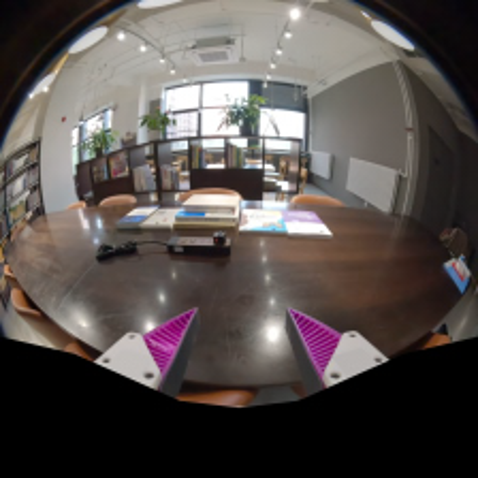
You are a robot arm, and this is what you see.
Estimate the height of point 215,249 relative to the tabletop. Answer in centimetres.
roughly 1.6 cm

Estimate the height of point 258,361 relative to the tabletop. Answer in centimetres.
roughly 0.0 cm

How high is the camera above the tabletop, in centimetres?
roughly 33.8 cm

